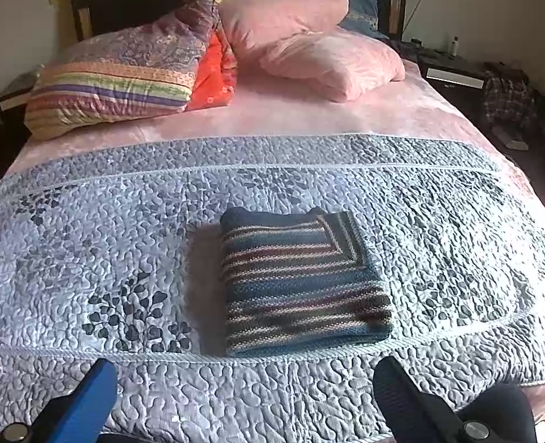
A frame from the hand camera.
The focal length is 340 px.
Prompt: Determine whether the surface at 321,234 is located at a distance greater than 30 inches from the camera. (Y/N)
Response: N

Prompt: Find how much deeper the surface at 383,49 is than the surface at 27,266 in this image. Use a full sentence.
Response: Taking the surface at 27,266 as the reference, the surface at 383,49 is farther away by 25.3 inches.

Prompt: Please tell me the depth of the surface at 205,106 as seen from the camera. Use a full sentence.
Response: The range from the camera to the surface at 205,106 is 43.0 inches.

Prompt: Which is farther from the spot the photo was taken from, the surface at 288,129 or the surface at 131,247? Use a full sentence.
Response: Of the surface at 288,129 and the surface at 131,247, the one farther from the camera is the surface at 288,129.

